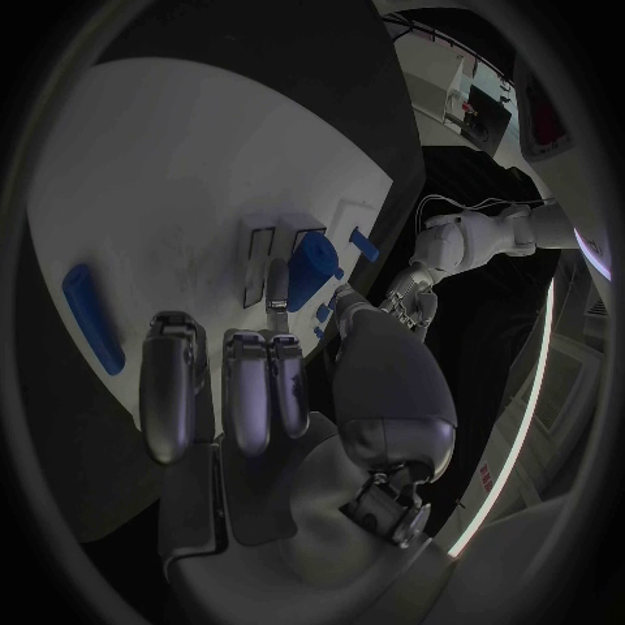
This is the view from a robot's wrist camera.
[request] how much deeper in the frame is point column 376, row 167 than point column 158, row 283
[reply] 4.5 in
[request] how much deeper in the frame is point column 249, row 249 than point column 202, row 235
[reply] 0.8 in
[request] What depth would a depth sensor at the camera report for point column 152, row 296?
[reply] 2.9 in
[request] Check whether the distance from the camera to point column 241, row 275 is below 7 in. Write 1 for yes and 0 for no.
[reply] 1
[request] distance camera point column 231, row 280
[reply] 4.7 in
